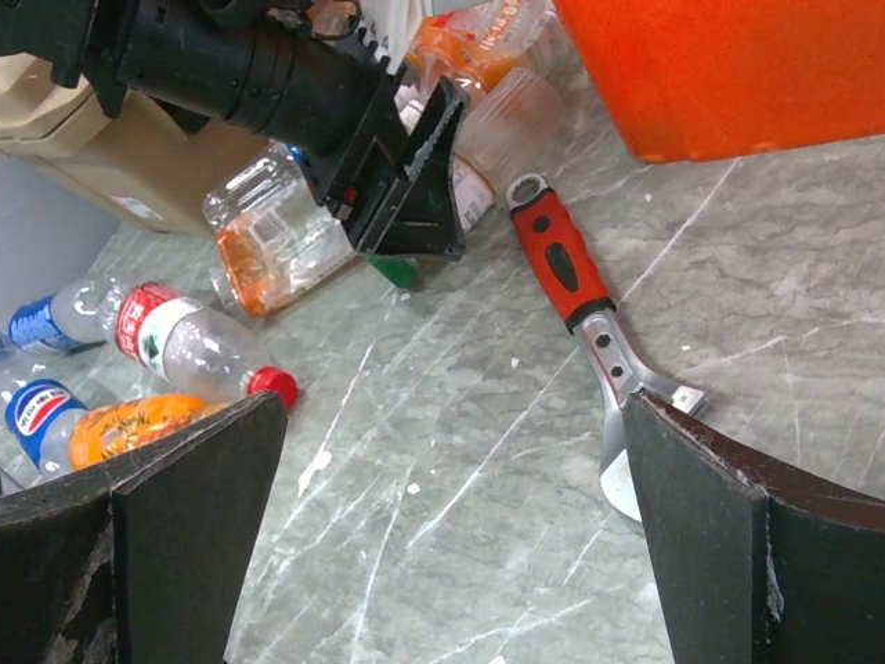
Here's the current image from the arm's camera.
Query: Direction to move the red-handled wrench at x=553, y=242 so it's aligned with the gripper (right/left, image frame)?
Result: Left
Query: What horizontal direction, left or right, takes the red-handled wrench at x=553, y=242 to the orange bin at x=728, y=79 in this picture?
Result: Right
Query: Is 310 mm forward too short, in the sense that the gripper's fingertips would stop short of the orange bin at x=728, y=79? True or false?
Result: False
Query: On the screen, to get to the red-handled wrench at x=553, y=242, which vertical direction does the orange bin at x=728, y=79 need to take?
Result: Down
